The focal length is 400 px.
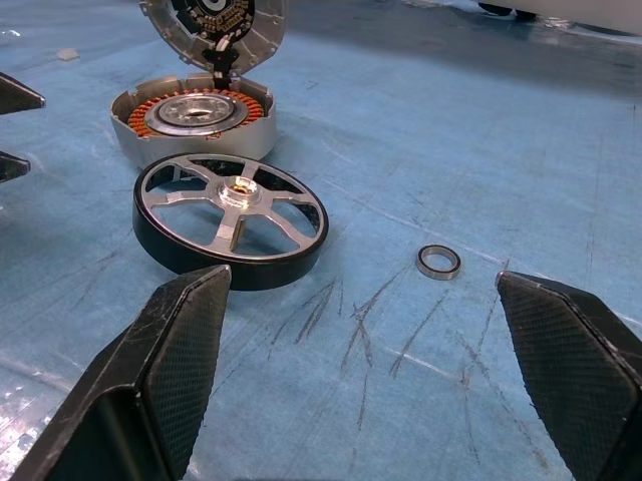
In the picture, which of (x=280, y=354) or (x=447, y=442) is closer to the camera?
(x=447, y=442)

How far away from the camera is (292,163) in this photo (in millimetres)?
249

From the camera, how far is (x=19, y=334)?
0.152 m

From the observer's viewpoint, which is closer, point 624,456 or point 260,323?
point 624,456

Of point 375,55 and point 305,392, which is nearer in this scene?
point 305,392

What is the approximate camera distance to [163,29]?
25.4 centimetres

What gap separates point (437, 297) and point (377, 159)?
114 mm

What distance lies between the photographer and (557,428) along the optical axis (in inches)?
3.05

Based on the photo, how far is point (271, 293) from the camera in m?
0.171

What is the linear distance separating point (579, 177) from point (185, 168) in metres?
0.232

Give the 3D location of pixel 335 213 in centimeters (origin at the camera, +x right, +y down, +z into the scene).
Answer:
(1.0, -1.5, 21.5)

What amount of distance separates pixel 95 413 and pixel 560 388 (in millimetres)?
81

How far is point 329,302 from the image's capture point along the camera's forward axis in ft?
0.555

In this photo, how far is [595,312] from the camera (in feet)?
0.240

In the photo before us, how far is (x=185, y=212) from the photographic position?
0.210 metres

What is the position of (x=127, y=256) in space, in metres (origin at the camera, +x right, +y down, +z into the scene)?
(-0.089, 0.006, 0.184)

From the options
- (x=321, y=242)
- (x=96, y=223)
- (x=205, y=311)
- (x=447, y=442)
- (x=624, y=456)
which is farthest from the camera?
(x=96, y=223)

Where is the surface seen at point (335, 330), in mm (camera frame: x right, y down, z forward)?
(7, 35, 159)

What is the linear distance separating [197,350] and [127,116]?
0.207m

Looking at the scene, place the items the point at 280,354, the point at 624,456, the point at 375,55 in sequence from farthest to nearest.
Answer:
the point at 375,55 > the point at 280,354 > the point at 624,456

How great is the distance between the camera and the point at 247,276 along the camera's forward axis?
0.155 metres

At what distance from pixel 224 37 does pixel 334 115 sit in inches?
3.71

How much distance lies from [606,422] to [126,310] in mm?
159
